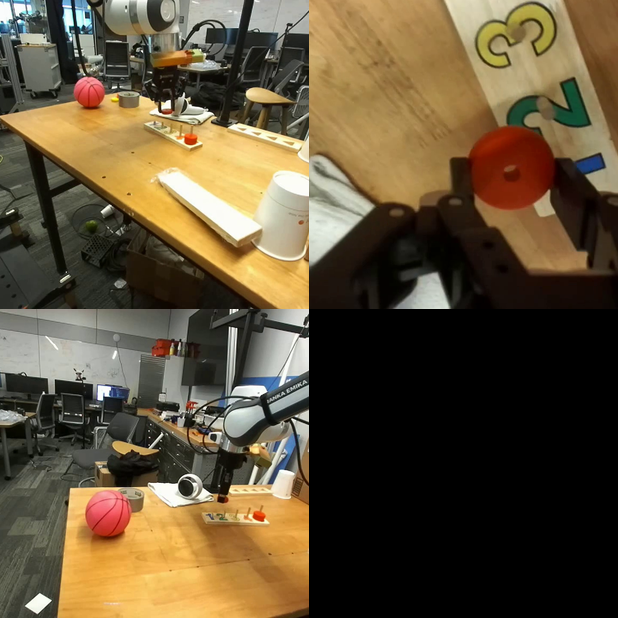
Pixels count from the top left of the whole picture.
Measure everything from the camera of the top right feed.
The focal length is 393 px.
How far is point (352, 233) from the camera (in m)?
0.108
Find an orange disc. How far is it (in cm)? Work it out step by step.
Location: (496, 167)
Edges: (512, 126), (512, 210)
Size in pixels = 210 - 126 = 84 px
True size ~ 3.5 cm
Distance = focal length * true size / size in pixels = 393 * 3.5 / 84 = 16.4 cm
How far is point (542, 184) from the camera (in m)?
0.163
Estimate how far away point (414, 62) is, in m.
0.222
